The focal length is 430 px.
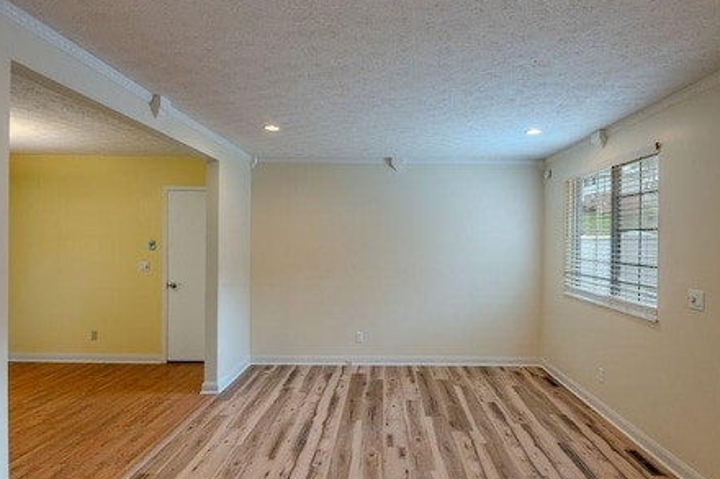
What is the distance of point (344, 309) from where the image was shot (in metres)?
5.31

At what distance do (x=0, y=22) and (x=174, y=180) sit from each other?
3694 millimetres

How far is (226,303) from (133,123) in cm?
217

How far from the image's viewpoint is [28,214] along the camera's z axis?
5.57m

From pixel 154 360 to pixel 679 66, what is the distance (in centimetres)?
589

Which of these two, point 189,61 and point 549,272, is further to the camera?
point 549,272

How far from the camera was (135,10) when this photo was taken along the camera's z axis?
194cm

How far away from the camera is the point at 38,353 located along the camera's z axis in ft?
18.2

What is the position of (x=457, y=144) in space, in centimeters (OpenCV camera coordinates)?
(100, -96, 436)

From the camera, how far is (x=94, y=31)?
2153 mm

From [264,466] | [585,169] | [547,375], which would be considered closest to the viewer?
[264,466]

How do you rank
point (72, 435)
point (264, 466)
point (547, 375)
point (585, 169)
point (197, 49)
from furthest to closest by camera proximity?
point (547, 375) > point (585, 169) > point (72, 435) > point (264, 466) > point (197, 49)

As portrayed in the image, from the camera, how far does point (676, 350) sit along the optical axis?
8.83ft

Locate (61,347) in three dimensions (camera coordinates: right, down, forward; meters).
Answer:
(-3.66, 1.34, 5.55)

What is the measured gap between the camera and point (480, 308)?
204 inches

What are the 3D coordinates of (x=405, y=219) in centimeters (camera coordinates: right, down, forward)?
(57, -24, 527)

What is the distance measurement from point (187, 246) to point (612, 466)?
4910 millimetres

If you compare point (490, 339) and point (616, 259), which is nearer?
point (616, 259)

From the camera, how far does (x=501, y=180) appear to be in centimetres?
517

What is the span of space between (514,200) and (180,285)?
423 cm

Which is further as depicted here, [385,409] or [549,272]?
[549,272]

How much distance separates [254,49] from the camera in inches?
89.8

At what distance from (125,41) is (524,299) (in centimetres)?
463
